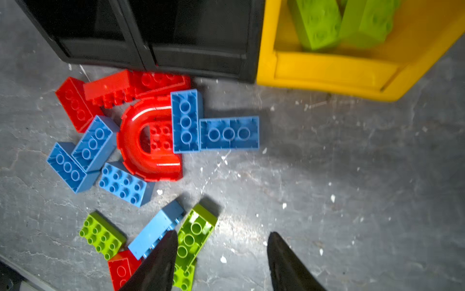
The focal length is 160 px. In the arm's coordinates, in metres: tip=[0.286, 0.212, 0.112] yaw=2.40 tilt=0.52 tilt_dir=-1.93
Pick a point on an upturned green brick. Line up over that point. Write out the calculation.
Upturned green brick: pixel (194, 234)
Spot straight below the gripper: (238, 191)
Error right in the image ≈ -0.049 m
Error up in the image ≈ -0.044 m
Image right, in the arm's axes = (cos(yaw), sin(yaw)) = (cos(2.40), sin(2.40)) = (-0.737, 0.675)
Image up, in the arm's axes = (-sin(yaw), cos(yaw)) = (-0.675, -0.737)
Move = error right · image right + error up · image up = -0.049 · (-0.737, 0.675) + (-0.044) · (-0.675, -0.737) = (0.066, -0.001) m
Target = tip + move = (0.286, 0.212) + (0.066, -0.001) = (0.352, 0.211) m
Distance to move = √(0.066² + (-0.001)²) = 0.066 m
Lined up before moving (within 0.02 m)? 0.066 ≥ 0.02, so no
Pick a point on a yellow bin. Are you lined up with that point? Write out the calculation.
Yellow bin: pixel (327, 73)
Spot straight below the gripper: (238, 191)
Error right in the image ≈ 0.080 m
Error up in the image ≈ 0.108 m
Image right, in the arm's axes = (cos(yaw), sin(yaw)) = (cos(2.40), sin(2.40)) = (-0.737, 0.675)
Image up, in the arm's axes = (-sin(yaw), cos(yaw)) = (-0.675, -0.737)
Move = error right · image right + error up · image up = 0.080 · (-0.737, 0.675) + 0.108 · (-0.675, -0.737) = (-0.132, -0.026) m
Target = tip + move = (0.286, 0.212) + (-0.132, -0.026) = (0.154, 0.186) m
Distance to move = √((-0.132)² + (-0.026)²) = 0.135 m
Lined up (within 0.02 m)? 0.135 ≥ 0.02, so no
